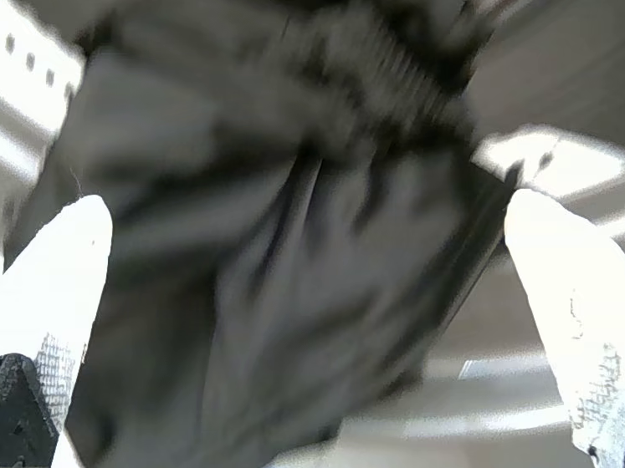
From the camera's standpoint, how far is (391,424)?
0.241 m

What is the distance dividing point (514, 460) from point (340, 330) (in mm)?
111

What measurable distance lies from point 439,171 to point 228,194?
90 mm

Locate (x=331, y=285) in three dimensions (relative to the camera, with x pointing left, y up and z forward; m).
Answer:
(-0.006, -0.018, 0.198)

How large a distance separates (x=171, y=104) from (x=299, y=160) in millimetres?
52

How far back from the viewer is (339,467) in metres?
0.252

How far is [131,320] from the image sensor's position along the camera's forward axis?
204 millimetres

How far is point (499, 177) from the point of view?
22.4 cm

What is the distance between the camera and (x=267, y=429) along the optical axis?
0.637 ft

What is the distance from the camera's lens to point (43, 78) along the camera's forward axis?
20.6cm

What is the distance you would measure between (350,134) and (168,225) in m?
0.081

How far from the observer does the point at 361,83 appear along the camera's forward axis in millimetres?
216

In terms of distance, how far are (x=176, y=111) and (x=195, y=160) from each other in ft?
0.058

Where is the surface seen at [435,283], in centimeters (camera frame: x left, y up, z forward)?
(-4.5, -1.8, 20.9)

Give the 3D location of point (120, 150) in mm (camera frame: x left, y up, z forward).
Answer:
(62, 27, 172)

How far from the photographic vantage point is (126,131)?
174 mm

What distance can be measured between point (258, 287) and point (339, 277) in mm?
29

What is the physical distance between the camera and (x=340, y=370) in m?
0.196
